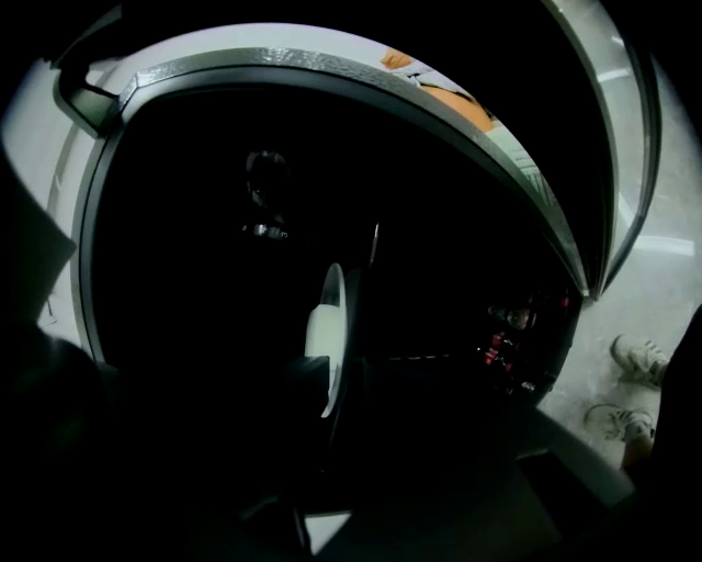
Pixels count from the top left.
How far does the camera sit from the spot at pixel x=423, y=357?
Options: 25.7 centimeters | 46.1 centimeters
46.1 centimeters

